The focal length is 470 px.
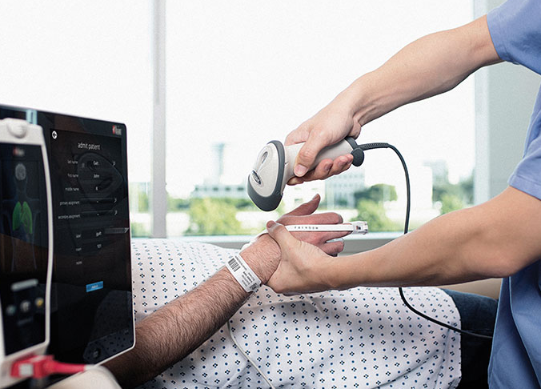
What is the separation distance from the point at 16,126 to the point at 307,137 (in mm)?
627

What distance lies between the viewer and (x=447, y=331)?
122cm

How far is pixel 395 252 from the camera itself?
74cm

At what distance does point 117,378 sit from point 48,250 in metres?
0.40

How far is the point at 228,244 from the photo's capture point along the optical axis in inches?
87.7

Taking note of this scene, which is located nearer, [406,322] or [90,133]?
[90,133]

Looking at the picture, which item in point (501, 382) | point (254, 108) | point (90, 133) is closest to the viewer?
point (90, 133)

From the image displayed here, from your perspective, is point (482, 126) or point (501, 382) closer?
point (501, 382)

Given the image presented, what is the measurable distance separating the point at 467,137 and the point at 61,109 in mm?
2046

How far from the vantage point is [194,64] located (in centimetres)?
223

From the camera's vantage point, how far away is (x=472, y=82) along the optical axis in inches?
98.2

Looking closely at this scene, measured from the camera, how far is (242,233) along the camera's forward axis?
2.44 metres

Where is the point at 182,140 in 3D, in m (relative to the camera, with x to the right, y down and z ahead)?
(-0.42, -0.26, 2.25)

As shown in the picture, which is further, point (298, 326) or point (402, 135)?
point (402, 135)

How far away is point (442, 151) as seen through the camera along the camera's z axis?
8.38 ft

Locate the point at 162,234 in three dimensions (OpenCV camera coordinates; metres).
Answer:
(-0.50, 0.18, 2.17)

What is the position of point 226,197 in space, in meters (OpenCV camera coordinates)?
(-0.22, 0.01, 2.40)

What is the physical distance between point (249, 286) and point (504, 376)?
511 mm

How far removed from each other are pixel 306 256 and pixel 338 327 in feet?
1.02

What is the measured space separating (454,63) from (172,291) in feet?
2.61

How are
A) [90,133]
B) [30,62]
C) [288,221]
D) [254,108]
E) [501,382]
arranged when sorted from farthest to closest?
[254,108]
[30,62]
[288,221]
[501,382]
[90,133]

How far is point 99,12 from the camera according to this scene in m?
2.07

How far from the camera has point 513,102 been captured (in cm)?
238
